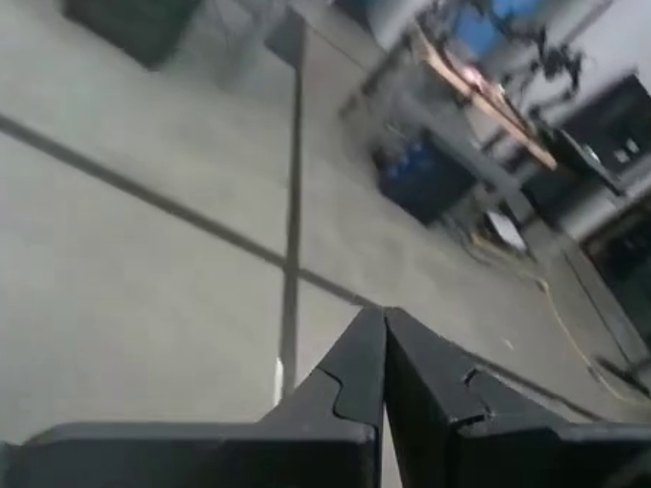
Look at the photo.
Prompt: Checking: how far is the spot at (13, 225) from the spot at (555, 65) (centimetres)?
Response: Just about 384.4 cm.

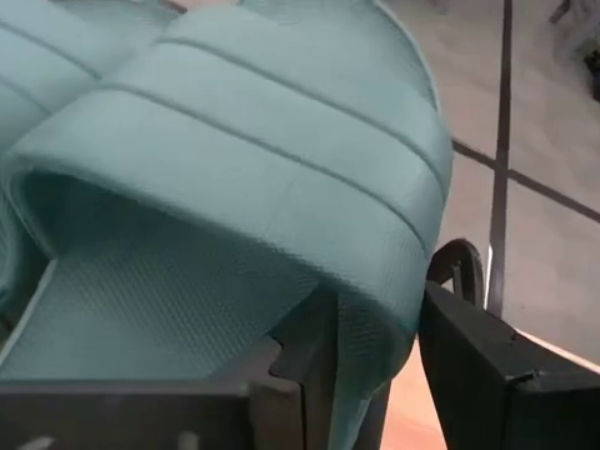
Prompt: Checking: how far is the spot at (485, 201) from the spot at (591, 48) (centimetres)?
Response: Just about 202.1 cm.

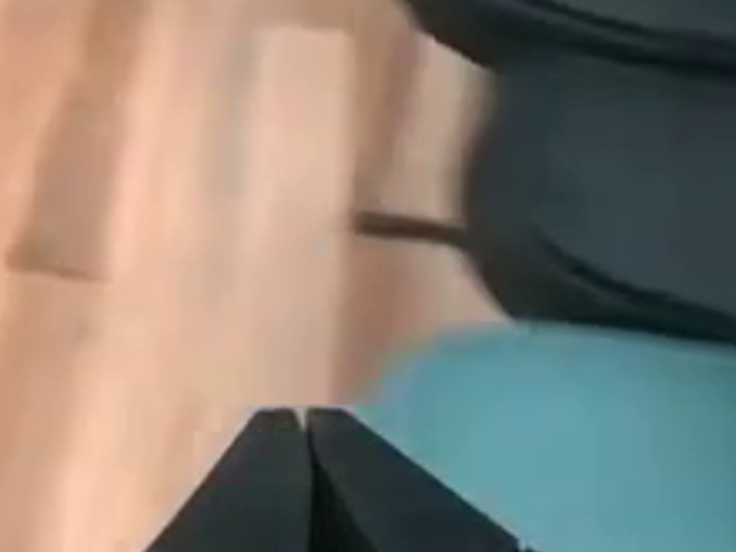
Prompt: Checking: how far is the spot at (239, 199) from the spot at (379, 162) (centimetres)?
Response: Just about 7.2 cm.

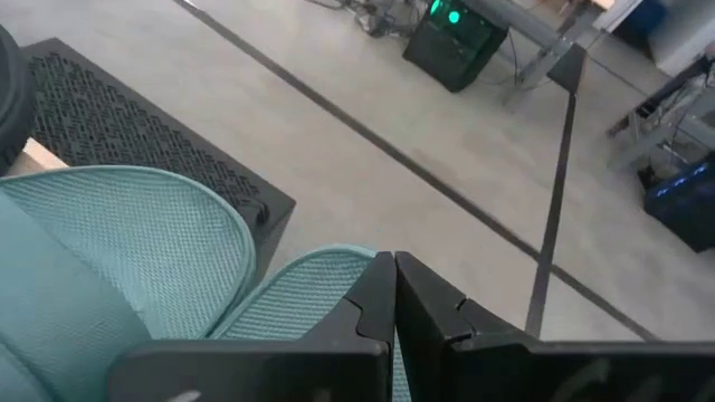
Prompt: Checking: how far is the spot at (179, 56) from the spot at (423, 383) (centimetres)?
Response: Just about 193.4 cm.

